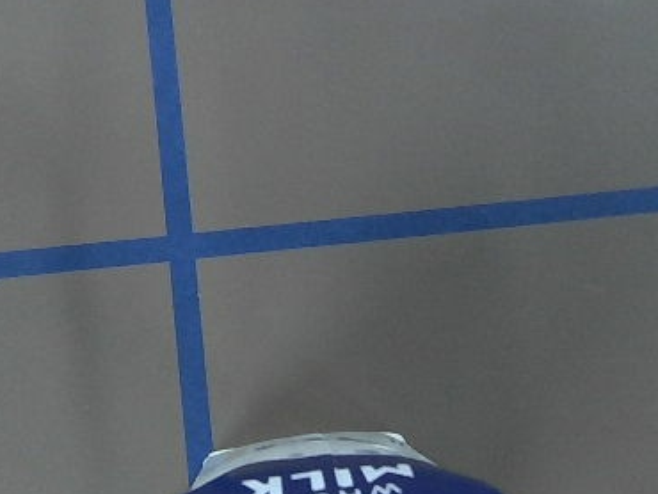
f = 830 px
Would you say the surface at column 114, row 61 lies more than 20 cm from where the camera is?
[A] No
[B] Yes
B
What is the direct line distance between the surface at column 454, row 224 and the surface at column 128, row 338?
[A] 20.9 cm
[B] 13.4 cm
B
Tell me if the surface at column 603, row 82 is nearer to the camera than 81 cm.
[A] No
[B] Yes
B
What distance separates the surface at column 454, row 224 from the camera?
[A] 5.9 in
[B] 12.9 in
B
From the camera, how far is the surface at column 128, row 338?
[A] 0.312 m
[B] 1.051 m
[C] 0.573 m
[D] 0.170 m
A
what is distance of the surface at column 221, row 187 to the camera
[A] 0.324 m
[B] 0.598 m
A
